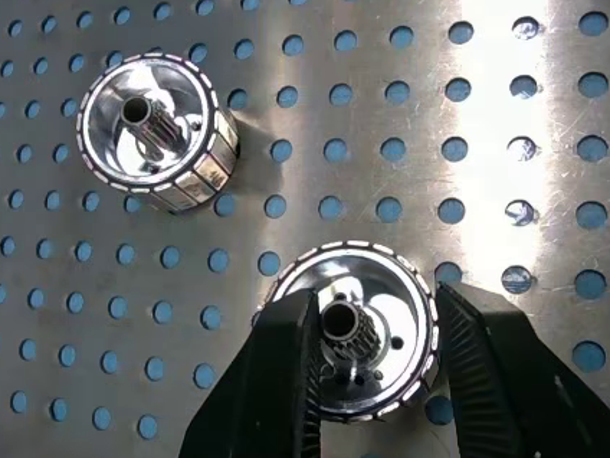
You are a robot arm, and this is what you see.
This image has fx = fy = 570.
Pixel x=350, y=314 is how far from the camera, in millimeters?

Roughly 118 mm.

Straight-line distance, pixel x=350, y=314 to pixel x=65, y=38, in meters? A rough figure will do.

0.15 m

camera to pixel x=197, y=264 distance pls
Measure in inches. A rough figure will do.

Depth: 7 in.

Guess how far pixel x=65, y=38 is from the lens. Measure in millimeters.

It's about 200 mm away.

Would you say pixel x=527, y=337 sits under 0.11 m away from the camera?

yep

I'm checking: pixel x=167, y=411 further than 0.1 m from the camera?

yep

